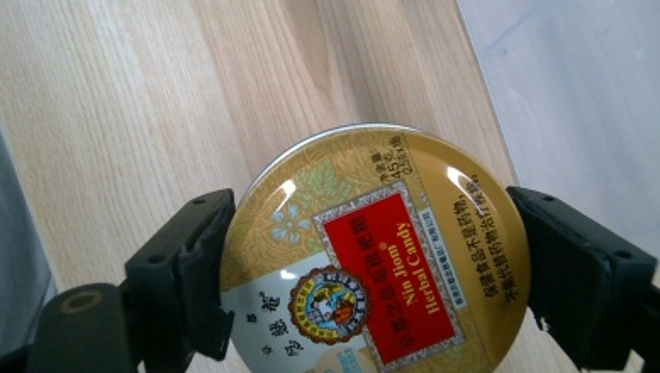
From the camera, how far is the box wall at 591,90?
15.1 cm
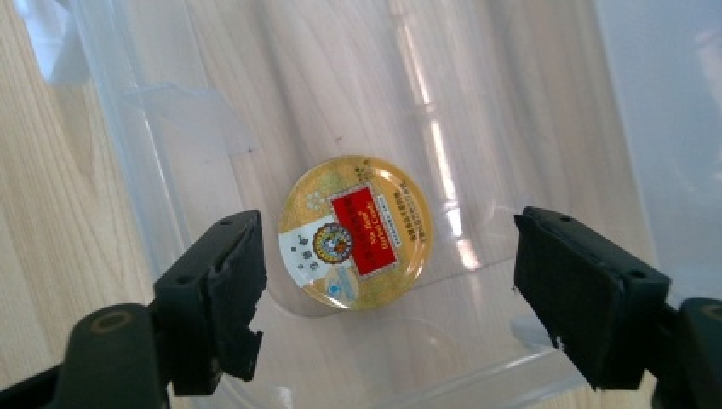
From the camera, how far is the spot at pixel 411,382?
19.6 cm
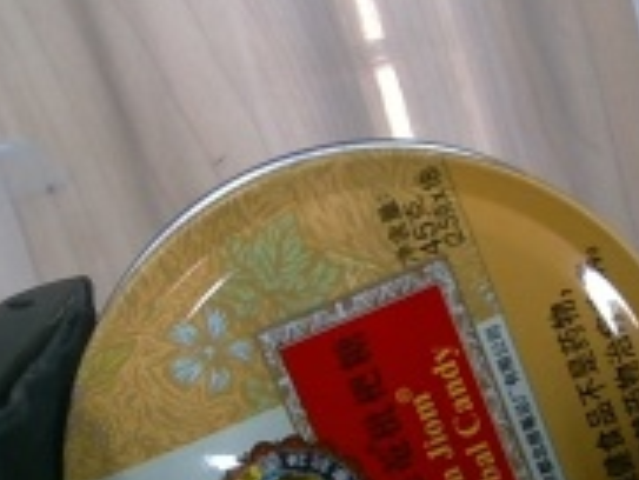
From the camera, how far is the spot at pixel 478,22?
22.6 cm
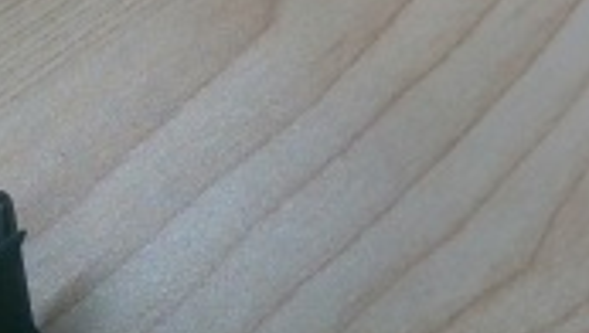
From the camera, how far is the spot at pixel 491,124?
10.8 cm
